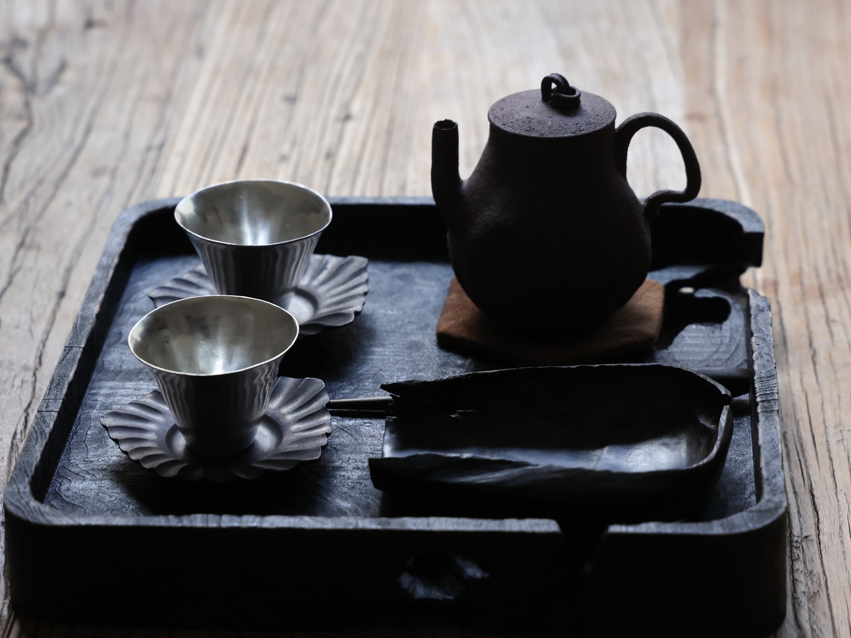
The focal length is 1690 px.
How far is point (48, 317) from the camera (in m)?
0.901
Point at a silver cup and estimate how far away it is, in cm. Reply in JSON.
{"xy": [216, 365], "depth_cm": 72.4}
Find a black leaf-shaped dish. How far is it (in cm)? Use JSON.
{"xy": [559, 437], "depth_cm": 70.5}
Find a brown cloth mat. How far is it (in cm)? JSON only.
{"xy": [552, 349], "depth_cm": 76.8}
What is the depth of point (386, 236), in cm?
88.9
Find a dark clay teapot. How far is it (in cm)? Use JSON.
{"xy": [550, 209], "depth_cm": 73.8}
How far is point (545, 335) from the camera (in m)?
0.772
